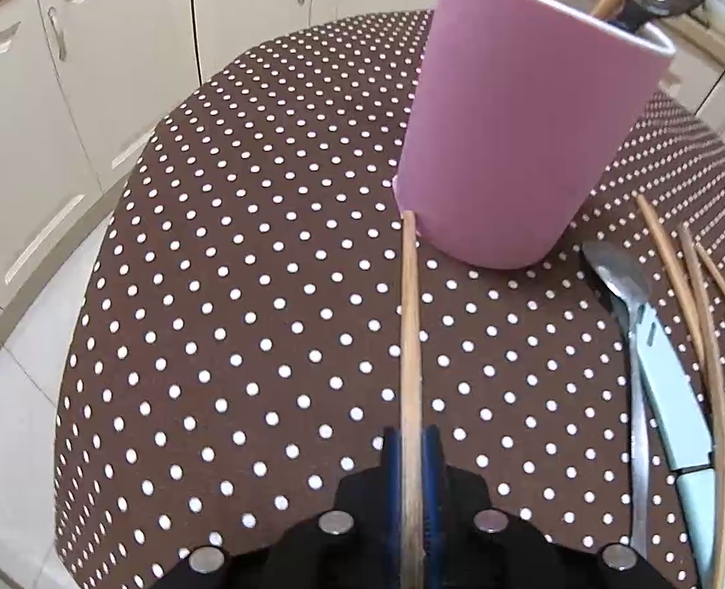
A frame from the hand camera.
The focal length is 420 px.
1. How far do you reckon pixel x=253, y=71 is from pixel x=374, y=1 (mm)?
Roughly 629 millimetres.
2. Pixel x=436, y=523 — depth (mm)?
Roughly 75 millimetres.
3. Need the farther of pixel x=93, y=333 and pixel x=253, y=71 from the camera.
Pixel x=253, y=71.
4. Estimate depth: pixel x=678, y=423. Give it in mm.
Roughly 127 millimetres.
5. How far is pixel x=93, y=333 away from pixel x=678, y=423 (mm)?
Roughly 232 millimetres.
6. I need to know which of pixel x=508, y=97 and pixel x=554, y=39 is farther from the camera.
Pixel x=508, y=97.
